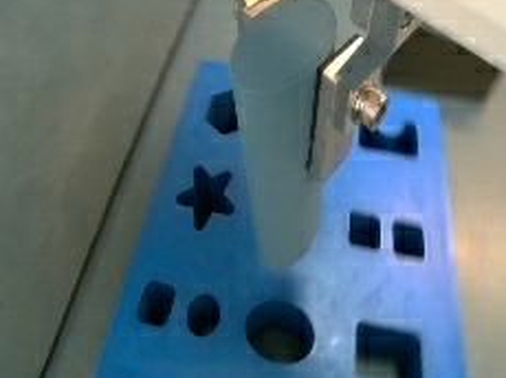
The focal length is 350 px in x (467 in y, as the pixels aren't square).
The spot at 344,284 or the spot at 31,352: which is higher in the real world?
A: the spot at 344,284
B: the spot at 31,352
A
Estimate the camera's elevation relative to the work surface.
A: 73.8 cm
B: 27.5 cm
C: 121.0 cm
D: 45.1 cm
B
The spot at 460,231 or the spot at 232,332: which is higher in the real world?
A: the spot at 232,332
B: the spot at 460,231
A
